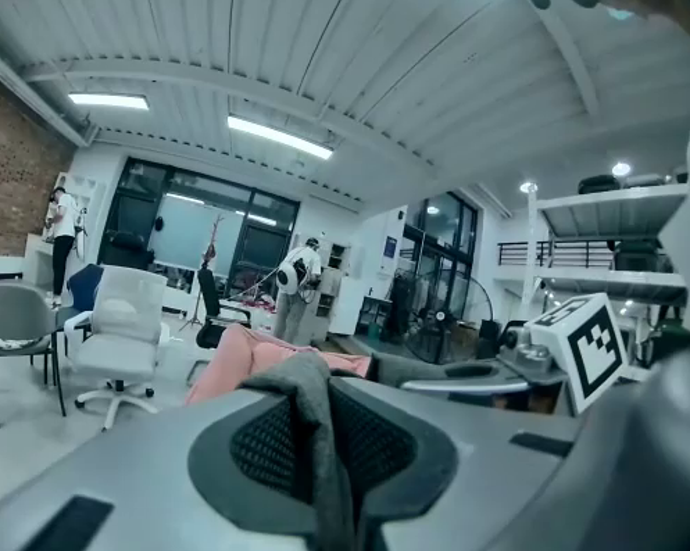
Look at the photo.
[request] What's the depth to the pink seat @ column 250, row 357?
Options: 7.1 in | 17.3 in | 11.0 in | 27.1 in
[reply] 27.1 in
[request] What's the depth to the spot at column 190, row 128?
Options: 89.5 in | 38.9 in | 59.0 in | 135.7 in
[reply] 89.5 in
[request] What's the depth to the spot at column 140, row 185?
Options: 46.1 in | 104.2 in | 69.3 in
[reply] 104.2 in
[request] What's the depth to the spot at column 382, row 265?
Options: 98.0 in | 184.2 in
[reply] 184.2 in
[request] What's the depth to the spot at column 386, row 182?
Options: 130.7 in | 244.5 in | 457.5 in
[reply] 130.7 in
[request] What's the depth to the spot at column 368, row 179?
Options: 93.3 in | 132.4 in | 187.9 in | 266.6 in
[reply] 132.4 in
